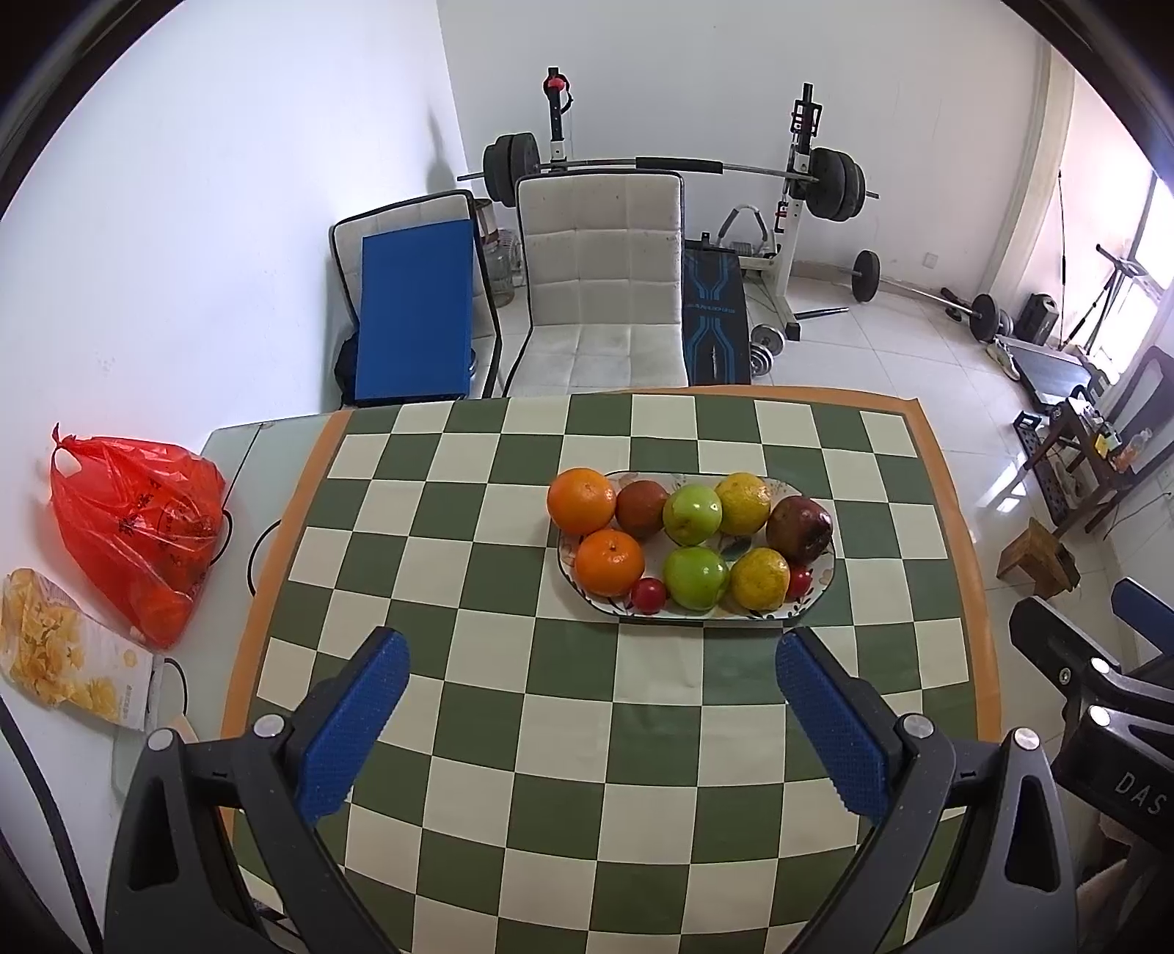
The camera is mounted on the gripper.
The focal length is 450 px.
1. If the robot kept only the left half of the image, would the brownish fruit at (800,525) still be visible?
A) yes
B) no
B) no
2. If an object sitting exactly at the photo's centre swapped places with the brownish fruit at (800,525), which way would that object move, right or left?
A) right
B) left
A) right
